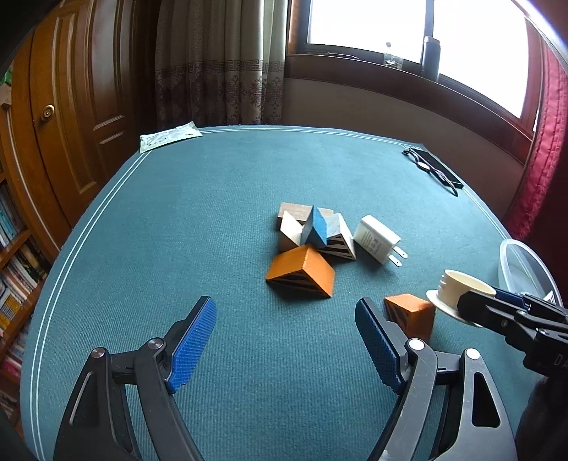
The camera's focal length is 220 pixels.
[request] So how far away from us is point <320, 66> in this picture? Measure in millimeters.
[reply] About 632 millimeters.
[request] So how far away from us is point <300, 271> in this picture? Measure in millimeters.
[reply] About 164 millimeters.
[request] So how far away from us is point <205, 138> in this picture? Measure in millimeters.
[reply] About 414 millimeters.
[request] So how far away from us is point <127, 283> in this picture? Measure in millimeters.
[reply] About 166 millimeters.
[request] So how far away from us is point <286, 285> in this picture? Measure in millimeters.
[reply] About 183 millimeters.
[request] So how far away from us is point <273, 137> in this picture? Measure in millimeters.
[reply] About 426 millimeters.
